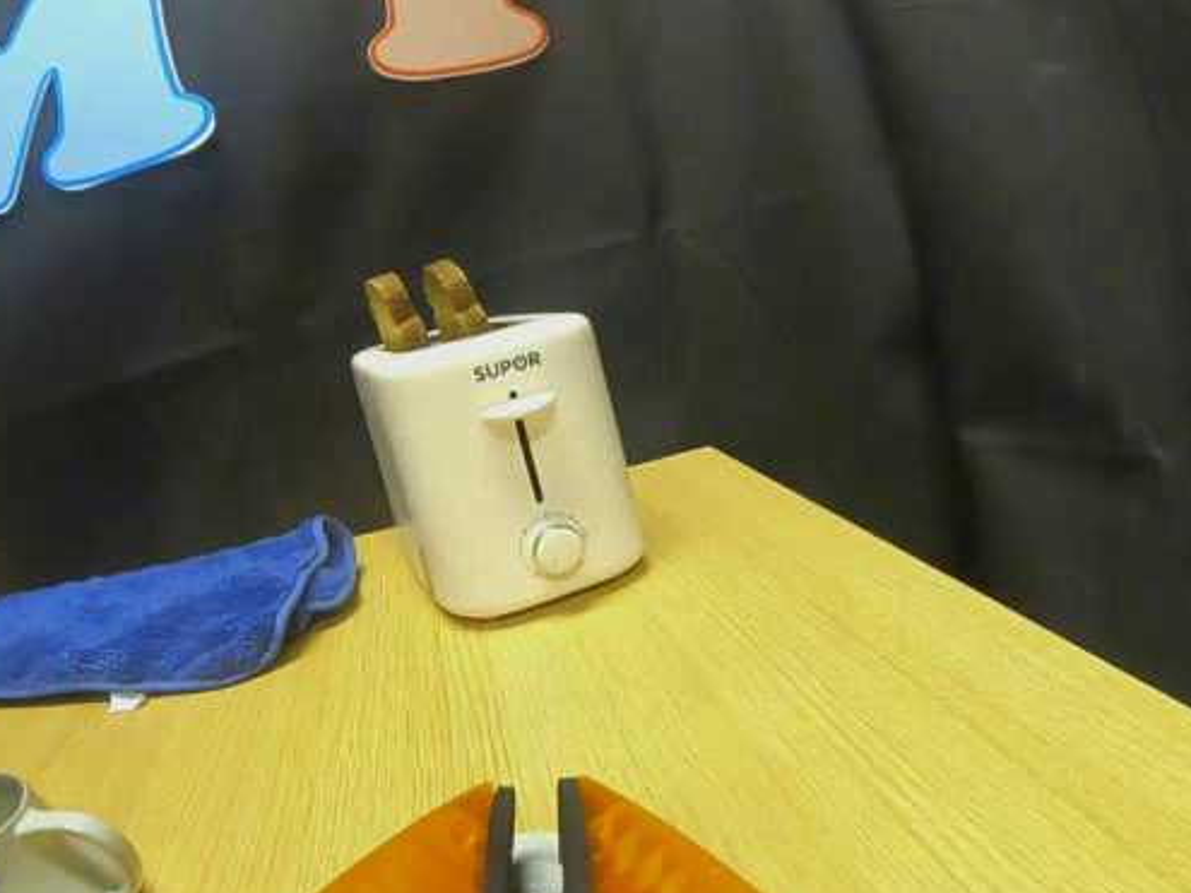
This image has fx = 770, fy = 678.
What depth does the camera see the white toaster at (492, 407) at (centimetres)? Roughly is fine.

about 39cm

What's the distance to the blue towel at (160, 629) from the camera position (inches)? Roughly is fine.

about 17in

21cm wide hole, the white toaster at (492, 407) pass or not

yes

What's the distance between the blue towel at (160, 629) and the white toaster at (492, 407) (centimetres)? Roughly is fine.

about 26cm

